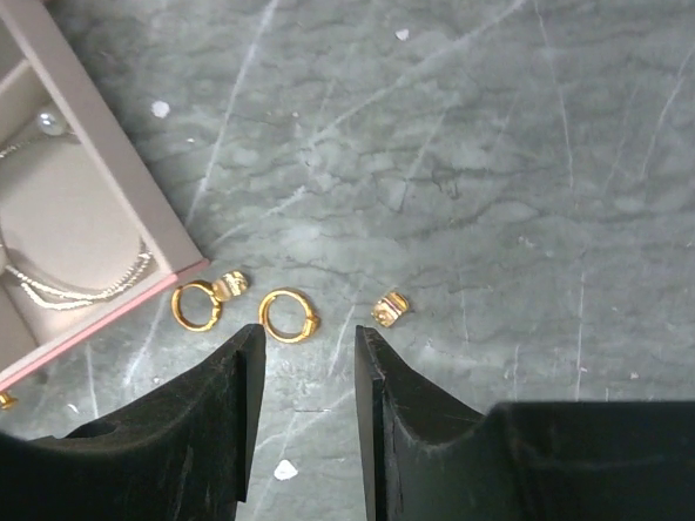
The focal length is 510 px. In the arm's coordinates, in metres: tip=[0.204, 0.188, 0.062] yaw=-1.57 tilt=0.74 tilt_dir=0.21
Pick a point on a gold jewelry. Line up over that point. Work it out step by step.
Gold jewelry: pixel (289, 292)
Where the gripper would land: (341, 304)
Gap right in the picture ≈ -0.021 m
Gap up in the picture ≈ 0.005 m
Picture right, in the arm's axes = (cos(yaw), sin(yaw)) = (cos(-1.57), sin(-1.57)) = (0.001, -1.000)
Picture up, in the arm's axes = (-sin(yaw), cos(yaw)) = (1.000, 0.001)
Move = gap right × picture right + gap up × picture up = -0.021 × (0.001, -1.000) + 0.005 × (1.000, 0.001) = (0.005, 0.021) m
Goal = tip + move = (0.204, 0.188) + (0.005, 0.021) = (0.209, 0.209) m
Distance to move = √(0.005² + 0.021²) = 0.022 m
Lined up before the move (within 0.02 m)? 0.022 ≥ 0.02, so no
